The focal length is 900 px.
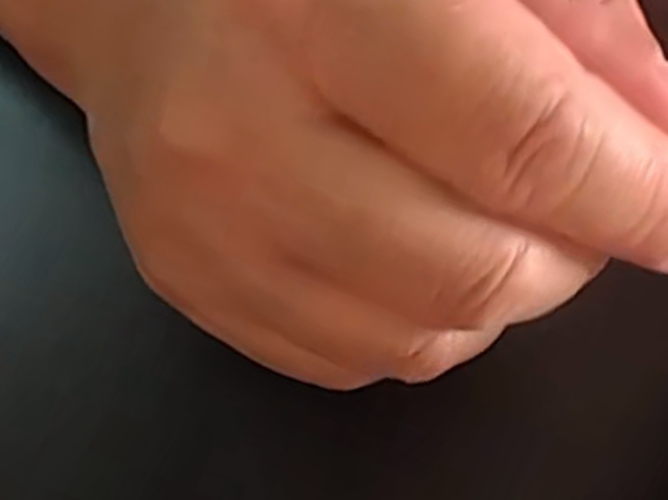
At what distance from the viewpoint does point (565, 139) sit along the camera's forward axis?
0.116m

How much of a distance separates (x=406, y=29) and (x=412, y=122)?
0.011 m

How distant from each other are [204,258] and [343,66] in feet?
0.122

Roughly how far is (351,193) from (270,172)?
0.011m

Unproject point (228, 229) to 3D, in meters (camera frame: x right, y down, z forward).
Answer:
(-0.015, -0.003, 0.130)

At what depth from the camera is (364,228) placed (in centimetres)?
12.2

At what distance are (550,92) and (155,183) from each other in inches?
2.20

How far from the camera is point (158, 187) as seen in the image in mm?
132

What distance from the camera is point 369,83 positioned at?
11.6 cm

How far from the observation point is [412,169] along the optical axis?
120 mm

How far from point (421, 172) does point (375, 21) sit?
0.020 m

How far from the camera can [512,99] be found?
114 millimetres

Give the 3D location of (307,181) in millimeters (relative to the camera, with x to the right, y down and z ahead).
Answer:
(-4, -9, 121)

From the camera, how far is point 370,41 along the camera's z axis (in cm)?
11.5

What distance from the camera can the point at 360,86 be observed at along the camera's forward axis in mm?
117

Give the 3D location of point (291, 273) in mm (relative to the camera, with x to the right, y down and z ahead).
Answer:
(-6, 4, 133)

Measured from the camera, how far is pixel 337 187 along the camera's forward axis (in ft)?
0.397
